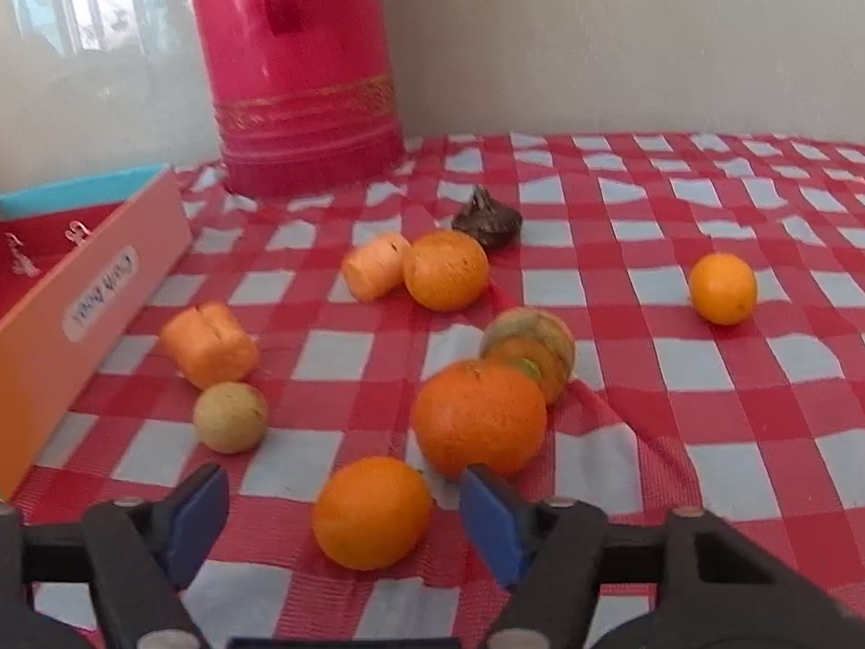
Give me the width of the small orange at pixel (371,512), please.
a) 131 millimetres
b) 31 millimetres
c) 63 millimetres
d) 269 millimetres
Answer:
b
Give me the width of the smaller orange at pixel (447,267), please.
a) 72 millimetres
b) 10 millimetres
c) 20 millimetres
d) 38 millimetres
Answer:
d
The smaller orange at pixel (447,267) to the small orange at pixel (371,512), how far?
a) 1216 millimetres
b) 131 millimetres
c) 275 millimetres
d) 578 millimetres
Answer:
b
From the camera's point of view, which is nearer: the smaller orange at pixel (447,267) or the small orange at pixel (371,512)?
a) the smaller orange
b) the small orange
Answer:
b
